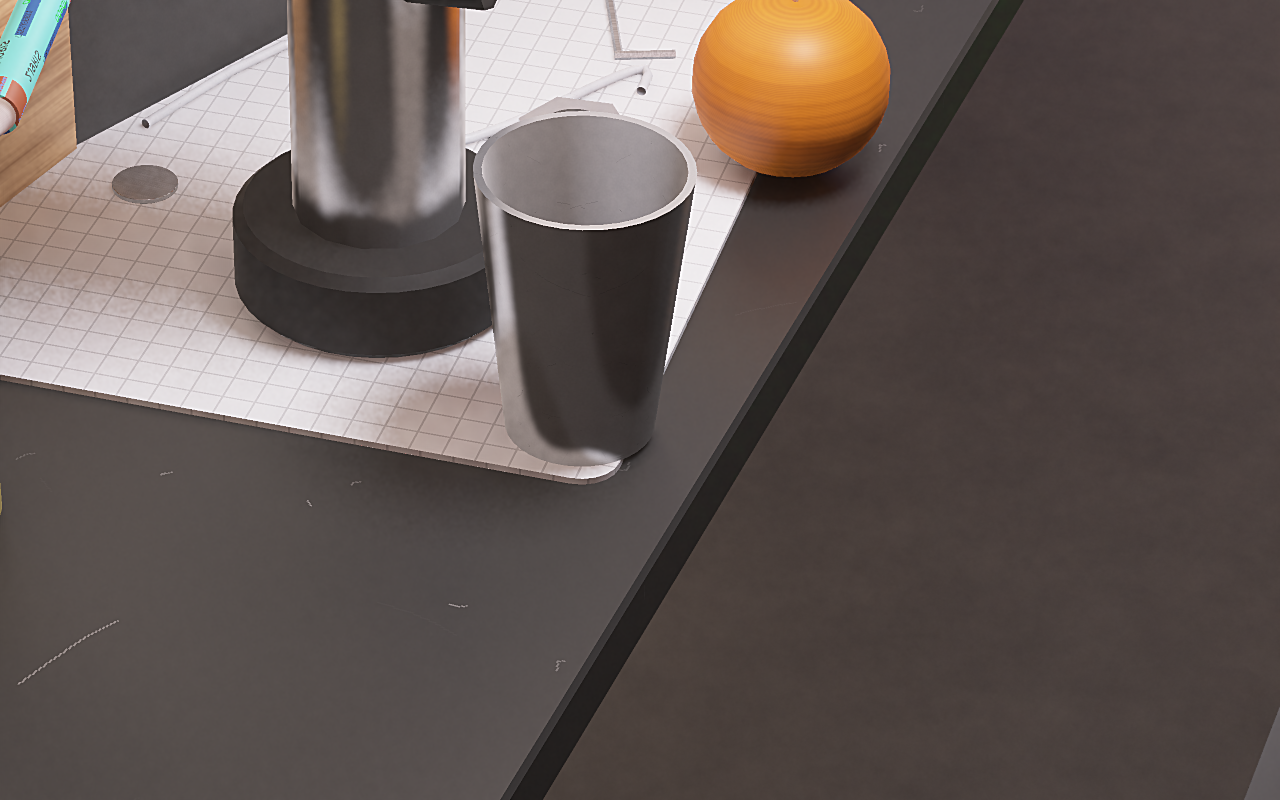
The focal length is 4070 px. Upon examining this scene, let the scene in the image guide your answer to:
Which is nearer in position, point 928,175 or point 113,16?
point 113,16

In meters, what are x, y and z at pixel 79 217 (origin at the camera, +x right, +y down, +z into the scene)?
(-0.213, -0.069, 1.546)

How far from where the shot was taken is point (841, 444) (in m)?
2.841

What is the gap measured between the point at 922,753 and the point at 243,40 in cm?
105.4

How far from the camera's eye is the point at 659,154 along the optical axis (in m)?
1.407

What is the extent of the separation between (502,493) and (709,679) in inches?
48.20

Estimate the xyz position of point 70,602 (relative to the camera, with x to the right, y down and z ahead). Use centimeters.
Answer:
(-19.0, 6.8, 135.7)

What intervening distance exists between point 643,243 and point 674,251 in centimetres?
2.0

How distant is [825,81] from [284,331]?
0.229m

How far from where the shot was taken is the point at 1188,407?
9.476 feet

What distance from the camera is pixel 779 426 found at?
9.372 feet

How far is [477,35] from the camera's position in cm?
166.6

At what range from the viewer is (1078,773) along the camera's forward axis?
255.8cm

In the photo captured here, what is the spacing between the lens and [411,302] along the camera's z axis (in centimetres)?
145.8

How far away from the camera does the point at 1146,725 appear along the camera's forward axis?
2.598m

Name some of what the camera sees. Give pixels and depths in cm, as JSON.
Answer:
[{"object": "coin", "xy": [145, 184], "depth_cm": 156.2}]

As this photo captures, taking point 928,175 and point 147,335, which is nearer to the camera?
point 147,335
